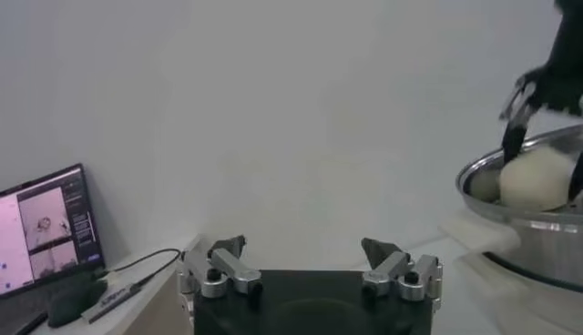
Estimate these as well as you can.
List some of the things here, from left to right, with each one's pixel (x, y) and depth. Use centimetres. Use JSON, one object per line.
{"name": "black computer mouse", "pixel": [66, 307], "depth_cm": 46.8}
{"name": "silver metal steamer pot", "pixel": [550, 248], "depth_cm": 27.1}

